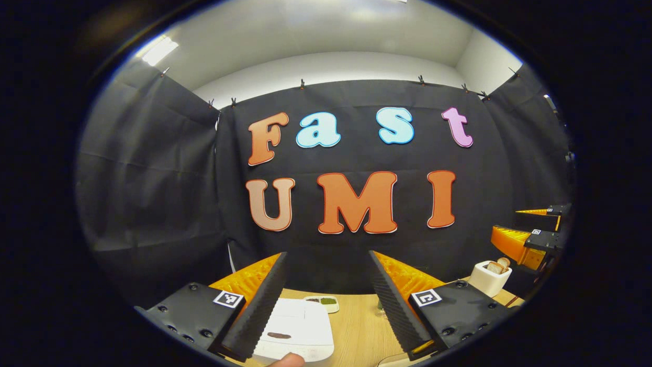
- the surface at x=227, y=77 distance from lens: 48.3 inches.
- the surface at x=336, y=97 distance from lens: 33.2 inches.
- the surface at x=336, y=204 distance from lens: 29.5 inches.
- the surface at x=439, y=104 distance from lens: 26.8 inches.
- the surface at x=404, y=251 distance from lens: 25.4 inches.
